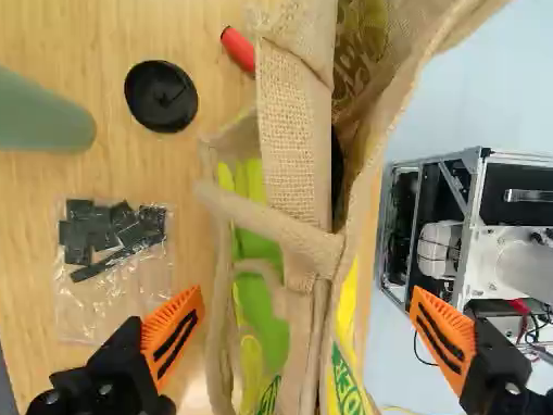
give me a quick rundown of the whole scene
An open burlap bag with green and yellow printing sits in the middle, between two orange gripper fingers. To its left on light wood are a green cylinder, a round black lid, a red cylindrical item and a clear plastic bag with small black pieces. To the right is an open metal-framed box with hardware and wiring inside.

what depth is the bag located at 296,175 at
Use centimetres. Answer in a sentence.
Along the camera's viewing axis, the bag located at 296,175 is 12.0 centimeters out.

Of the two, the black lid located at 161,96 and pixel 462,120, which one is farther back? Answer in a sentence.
From the camera's viewpoint, the farther of the black lid located at 161,96 and pixel 462,120 is pixel 462,120.

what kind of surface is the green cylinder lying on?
A light wood tabletop

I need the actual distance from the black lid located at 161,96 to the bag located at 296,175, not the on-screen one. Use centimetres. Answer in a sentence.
The Euclidean distance from the black lid located at 161,96 to the bag located at 296,175 measures 33.4 centimeters.

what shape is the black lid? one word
Round

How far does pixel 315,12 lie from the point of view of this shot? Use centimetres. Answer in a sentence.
Along the camera's viewing axis, pixel 315,12 is 11.4 centimeters out.

